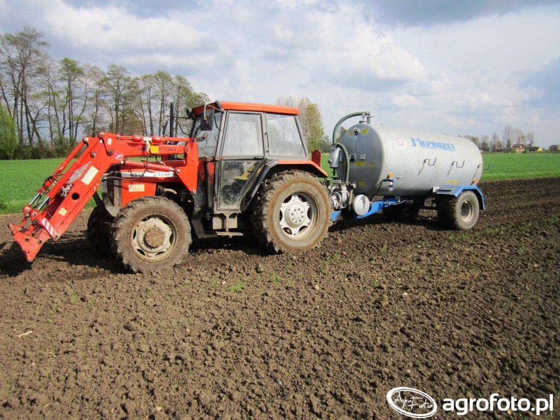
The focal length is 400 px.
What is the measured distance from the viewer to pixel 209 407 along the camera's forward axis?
8.70 ft

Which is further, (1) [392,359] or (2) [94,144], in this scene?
(2) [94,144]

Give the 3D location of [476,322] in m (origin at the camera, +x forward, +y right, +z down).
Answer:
(3.75, 1.85, 1.07)

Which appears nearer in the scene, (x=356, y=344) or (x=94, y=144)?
(x=356, y=344)

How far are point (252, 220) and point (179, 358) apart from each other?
9.44 ft

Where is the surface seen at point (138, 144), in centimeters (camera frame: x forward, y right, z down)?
(523, -187, -87)

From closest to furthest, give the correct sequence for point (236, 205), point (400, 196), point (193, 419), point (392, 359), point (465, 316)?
point (193, 419)
point (392, 359)
point (465, 316)
point (236, 205)
point (400, 196)

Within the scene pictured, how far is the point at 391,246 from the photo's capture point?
21.7 feet

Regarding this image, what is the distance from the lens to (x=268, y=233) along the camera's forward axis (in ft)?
18.9

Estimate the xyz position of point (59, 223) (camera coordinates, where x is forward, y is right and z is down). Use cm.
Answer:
(479, -265, 17)

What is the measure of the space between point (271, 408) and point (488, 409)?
1.44 metres

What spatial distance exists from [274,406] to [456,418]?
118 cm

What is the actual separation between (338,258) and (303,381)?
3.07 meters

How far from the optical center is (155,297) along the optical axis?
14.4ft

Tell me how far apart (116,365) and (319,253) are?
357 cm

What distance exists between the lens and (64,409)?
264 cm

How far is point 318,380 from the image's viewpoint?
291cm

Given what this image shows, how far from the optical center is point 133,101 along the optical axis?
42.7 metres

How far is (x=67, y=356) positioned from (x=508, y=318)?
400 cm

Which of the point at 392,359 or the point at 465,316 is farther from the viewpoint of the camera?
the point at 465,316

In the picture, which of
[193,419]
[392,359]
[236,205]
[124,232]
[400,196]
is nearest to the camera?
[193,419]

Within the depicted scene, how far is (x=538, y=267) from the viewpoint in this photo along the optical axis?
5.42 m

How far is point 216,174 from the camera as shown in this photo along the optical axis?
5.65 m
